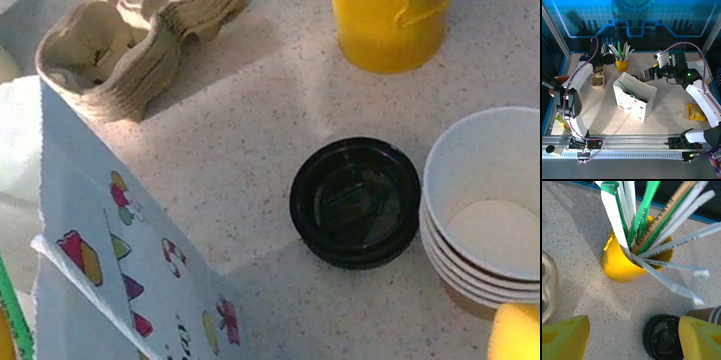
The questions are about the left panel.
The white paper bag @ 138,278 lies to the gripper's left.
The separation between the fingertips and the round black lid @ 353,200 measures thirteen inches.
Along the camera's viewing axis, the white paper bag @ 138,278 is nine inches out.
